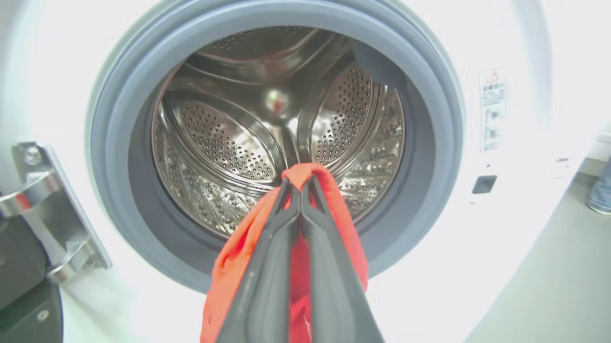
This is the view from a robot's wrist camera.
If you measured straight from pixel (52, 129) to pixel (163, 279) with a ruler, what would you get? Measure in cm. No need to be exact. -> 18 cm
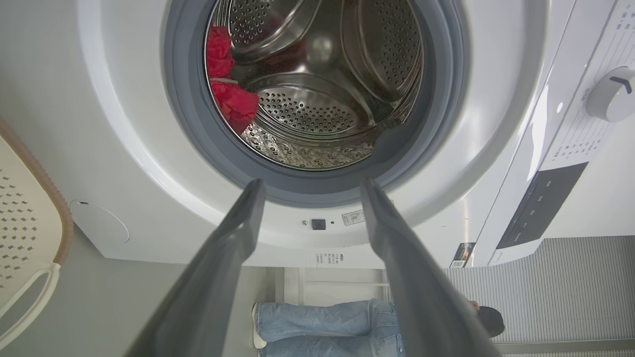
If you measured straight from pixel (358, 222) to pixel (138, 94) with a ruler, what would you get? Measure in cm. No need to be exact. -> 35 cm
